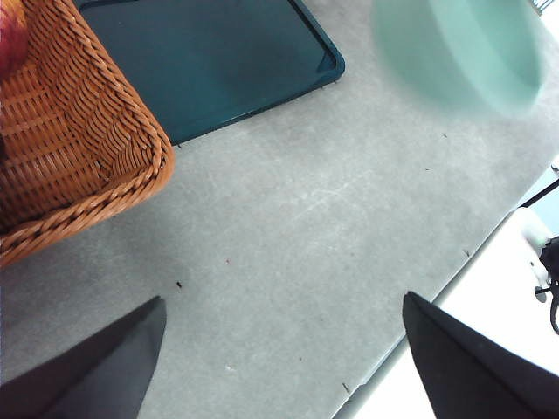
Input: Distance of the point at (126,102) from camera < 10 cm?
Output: no
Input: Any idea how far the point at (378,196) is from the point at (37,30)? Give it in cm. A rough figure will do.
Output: 33 cm
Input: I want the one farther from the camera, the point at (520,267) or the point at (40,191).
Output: the point at (520,267)
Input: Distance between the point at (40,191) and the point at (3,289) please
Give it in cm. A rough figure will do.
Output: 7 cm
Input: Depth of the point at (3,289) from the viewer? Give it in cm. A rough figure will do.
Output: 25 cm
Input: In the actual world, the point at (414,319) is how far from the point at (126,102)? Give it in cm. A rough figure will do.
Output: 24 cm
